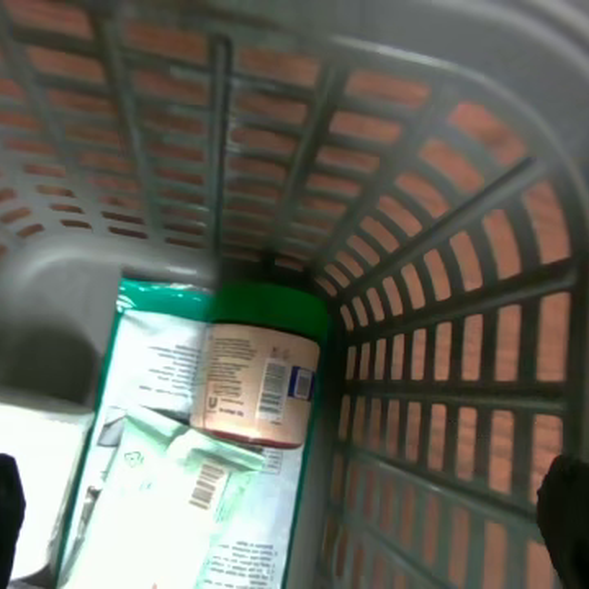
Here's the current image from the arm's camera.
Input: The jar located at column 262, row 386 and the packet located at column 144, row 475, which one is more close to the robot fingers?
Output: the jar
